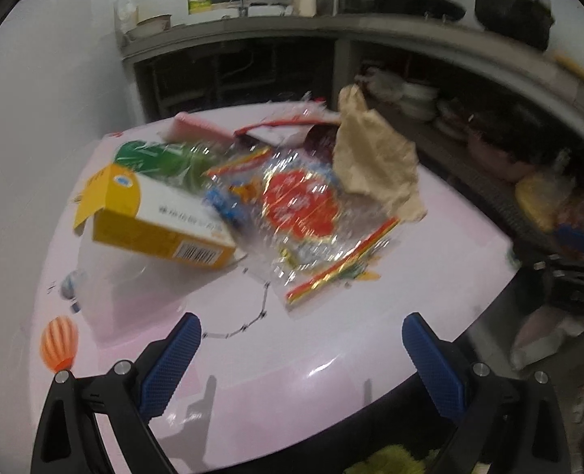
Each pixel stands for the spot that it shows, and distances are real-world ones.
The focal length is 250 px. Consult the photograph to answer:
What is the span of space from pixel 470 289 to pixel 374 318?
108 mm

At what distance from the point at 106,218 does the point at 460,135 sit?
0.956m

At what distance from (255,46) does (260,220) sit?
1349 millimetres

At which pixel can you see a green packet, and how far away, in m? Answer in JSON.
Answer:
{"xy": [164, 162], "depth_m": 0.246}

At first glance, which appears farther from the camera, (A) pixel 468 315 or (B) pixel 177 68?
(B) pixel 177 68

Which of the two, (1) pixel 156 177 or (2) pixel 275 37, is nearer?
(1) pixel 156 177

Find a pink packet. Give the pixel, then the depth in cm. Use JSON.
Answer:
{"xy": [196, 127], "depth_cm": 24.2}

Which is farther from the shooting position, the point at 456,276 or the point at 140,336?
the point at 456,276

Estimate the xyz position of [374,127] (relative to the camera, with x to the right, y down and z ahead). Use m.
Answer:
(0.084, -0.115, 0.232)

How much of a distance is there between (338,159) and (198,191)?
0.140 m

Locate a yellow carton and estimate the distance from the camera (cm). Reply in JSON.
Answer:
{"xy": [152, 218], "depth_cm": 14.6}

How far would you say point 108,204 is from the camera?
0.120 metres

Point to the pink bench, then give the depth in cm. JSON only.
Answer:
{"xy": [338, 320], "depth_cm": 17.7}

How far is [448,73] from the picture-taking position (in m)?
0.851

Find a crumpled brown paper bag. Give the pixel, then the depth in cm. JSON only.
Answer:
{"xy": [376, 165], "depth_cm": 23.2}

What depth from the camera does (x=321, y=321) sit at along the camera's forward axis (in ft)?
0.581

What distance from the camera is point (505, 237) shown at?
238 mm

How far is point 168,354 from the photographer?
74 mm

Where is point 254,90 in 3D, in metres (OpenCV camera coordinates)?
(-0.225, -0.872, 1.296)

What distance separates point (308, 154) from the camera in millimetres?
248

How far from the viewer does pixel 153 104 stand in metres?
1.134

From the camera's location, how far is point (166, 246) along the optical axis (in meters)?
0.160

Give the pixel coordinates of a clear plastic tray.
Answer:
(128, 295)
